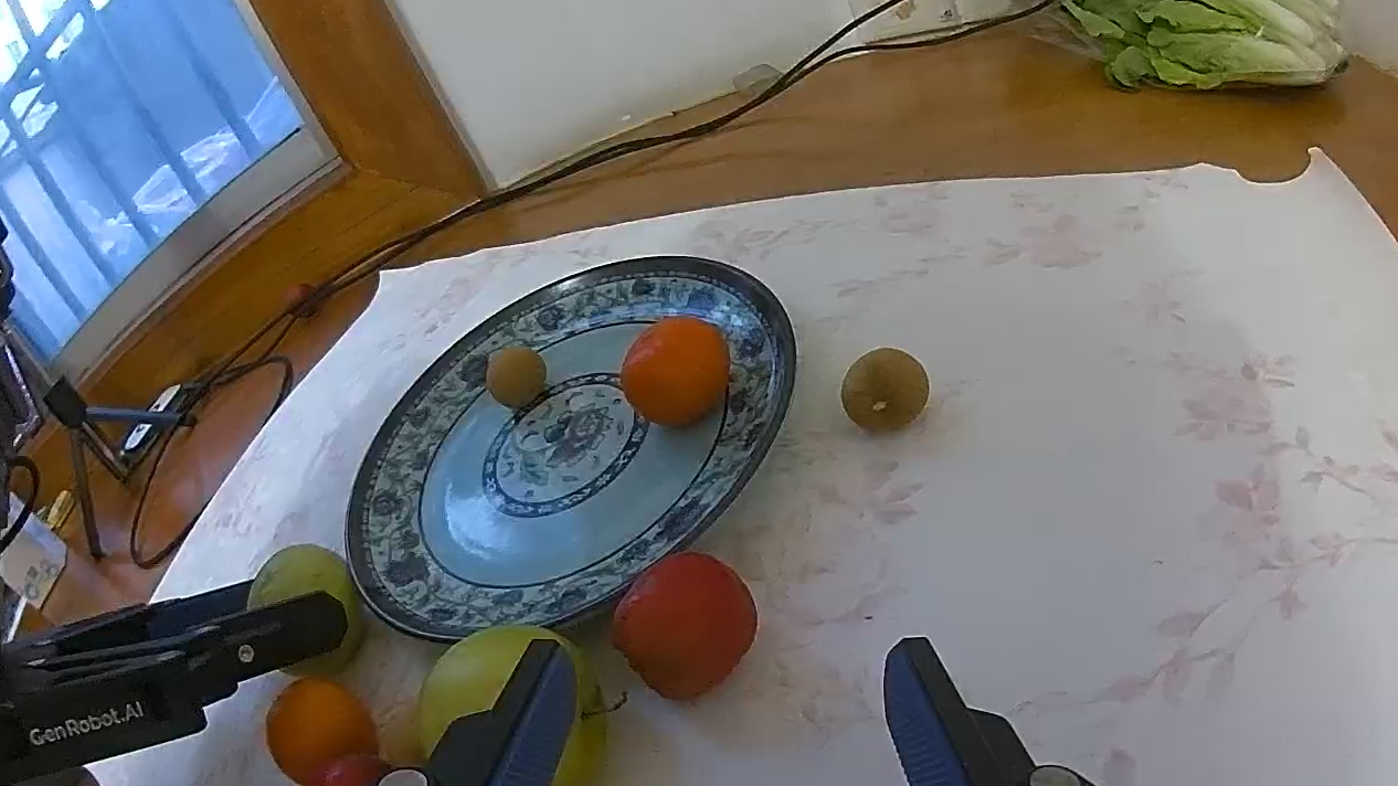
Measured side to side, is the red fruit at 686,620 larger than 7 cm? No.
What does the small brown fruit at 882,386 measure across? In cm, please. 2.5 cm.
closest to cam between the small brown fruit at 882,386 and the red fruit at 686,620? The red fruit.
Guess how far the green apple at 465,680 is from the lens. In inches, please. 5.4 in.
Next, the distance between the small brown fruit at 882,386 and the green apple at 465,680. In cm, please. 13.2 cm.
